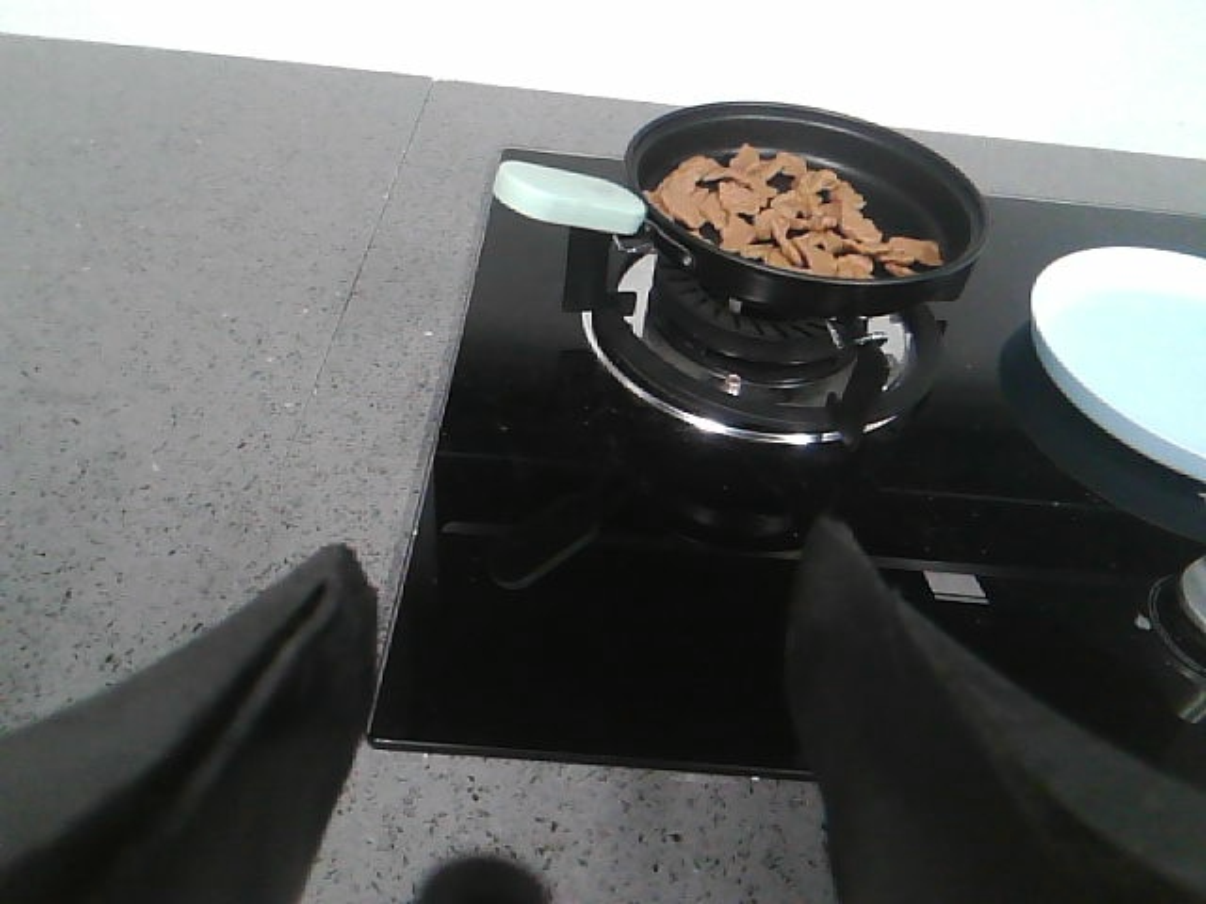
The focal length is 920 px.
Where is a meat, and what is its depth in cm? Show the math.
Position in the image: (777, 211)
Opposite edges: (666, 178), (941, 252)
Apparent span = √((941 - 666)² + (252 - 178)²) = 285 px
Actual span ≈ 13.1 cm
Depth = focal length × actual span / apparent span = 920 × 13.1 / 285 = 42.3 cm
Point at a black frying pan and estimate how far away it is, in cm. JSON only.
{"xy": [918, 196], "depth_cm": 45.2}
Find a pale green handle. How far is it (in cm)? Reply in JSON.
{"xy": [541, 193], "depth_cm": 32.2}
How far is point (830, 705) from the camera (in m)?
0.107
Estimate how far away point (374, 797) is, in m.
0.285
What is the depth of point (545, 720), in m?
0.307
